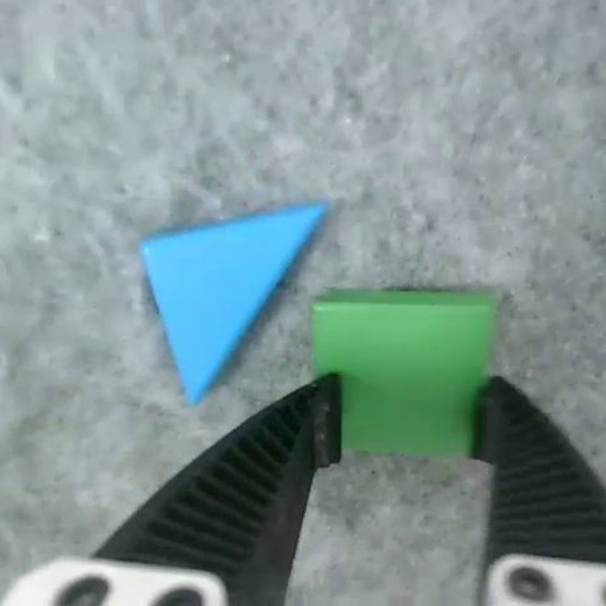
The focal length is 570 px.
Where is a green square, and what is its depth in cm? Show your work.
Pixel: (403, 355)
Opposite edges: (313, 369), (487, 374)
Size in pixels = √((487 - 313)² + (374 - 369)²) = 174 px
Actual size ≈ 3.5 cm
Depth = focal length × actual size / size in pixels = 570 × 3.5 / 174 = 11.5 cm
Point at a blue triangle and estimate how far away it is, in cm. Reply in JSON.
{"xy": [224, 284], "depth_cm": 10.5}
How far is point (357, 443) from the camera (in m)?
0.123
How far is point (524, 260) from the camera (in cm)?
12.1
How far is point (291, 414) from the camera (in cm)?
11.0
